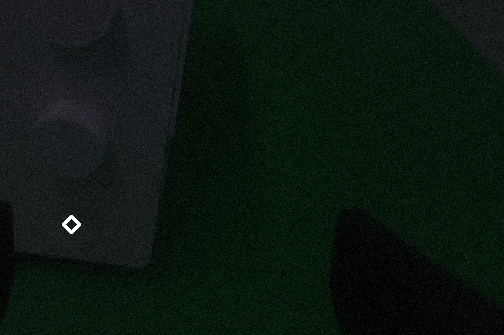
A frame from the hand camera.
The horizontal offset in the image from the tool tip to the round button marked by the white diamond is 5.7 centimeters to the left.
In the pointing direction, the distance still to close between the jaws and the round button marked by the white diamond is 16.2 centimeters.
